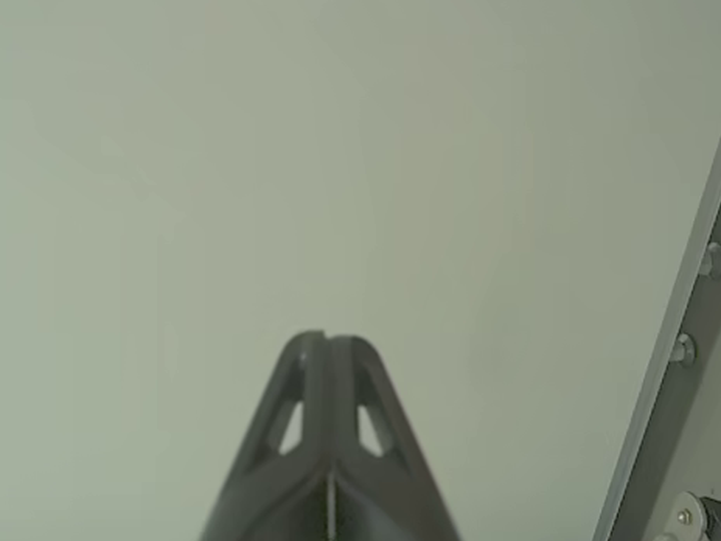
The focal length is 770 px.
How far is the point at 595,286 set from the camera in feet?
2.46

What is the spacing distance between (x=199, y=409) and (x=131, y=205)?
227 mm

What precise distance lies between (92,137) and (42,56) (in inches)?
2.82

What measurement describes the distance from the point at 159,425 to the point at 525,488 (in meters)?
0.42

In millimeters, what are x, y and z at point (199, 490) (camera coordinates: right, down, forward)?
(-170, 234, 789)

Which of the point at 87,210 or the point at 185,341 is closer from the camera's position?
the point at 87,210

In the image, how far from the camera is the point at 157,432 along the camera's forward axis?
75.4cm

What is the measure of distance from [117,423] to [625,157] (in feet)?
1.77

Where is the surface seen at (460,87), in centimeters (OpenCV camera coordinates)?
(8.2, -14.9, 63.5)

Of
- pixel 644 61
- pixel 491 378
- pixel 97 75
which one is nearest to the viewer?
pixel 97 75

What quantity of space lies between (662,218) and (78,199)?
52.4cm

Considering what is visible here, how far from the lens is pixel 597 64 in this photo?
64.2cm

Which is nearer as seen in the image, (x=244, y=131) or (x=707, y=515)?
(x=244, y=131)

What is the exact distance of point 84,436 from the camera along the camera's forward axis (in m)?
0.74

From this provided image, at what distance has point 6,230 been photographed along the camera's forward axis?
2.060 feet

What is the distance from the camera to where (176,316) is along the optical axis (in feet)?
2.29

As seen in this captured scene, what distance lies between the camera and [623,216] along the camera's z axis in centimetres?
71.6

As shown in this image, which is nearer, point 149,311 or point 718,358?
point 149,311

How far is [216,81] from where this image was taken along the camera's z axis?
0.60 meters

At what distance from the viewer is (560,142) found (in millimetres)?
671

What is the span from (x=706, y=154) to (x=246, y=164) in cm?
40.6

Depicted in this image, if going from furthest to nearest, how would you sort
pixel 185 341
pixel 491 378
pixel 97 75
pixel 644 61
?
pixel 491 378
pixel 185 341
pixel 644 61
pixel 97 75

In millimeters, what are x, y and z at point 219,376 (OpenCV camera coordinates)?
(-138, 105, 737)
